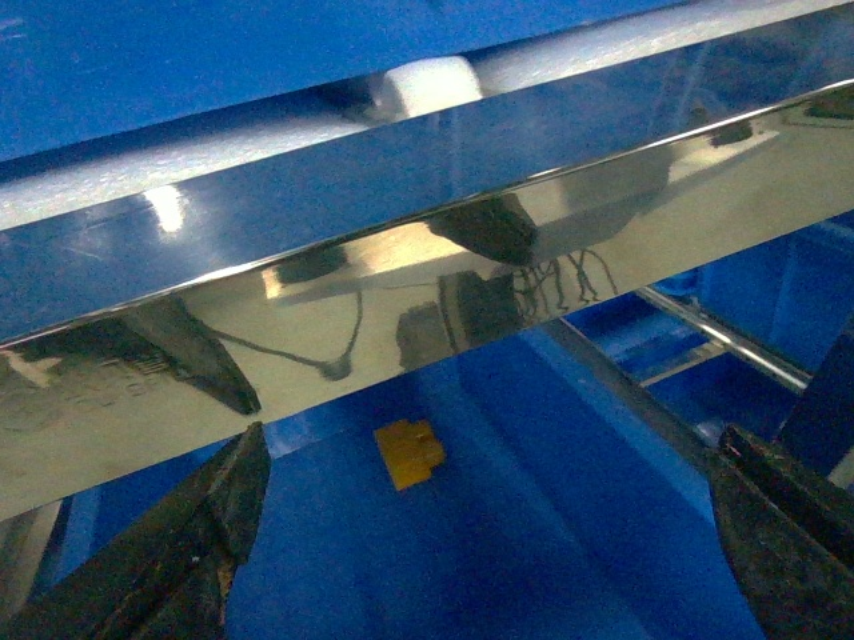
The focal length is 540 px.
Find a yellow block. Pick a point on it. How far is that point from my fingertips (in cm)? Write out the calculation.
Where the fingertips would meet: pixel (485, 452), depth ≈ 10.0 cm
Yellow block: pixel (410, 450), depth ≈ 54.9 cm
Ahead = object depth - fingertip depth = 54.9 - 10.0 = 44.9 cm
Right of the fingertips ≈ -3.7 cm
Down from the fingertips ≈ 9.9 cm
Straight-line distance = √(ahead² + right² + down²) = √(44.9² + (-3.7)² + 9.9²) = 46.1 cm
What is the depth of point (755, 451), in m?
0.087
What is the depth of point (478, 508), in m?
0.510
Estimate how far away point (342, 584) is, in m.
0.468
